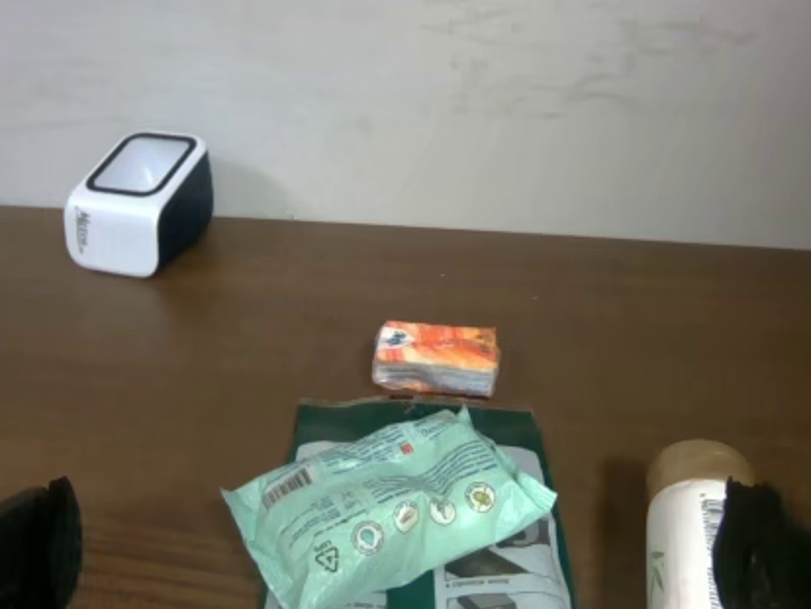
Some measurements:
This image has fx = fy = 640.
* **lens-to-teal pouch at pixel (x=379, y=510) distance:** 10 inches.
* **gap fingertips the barcode at pixel (x=300, y=480):** 8 inches.
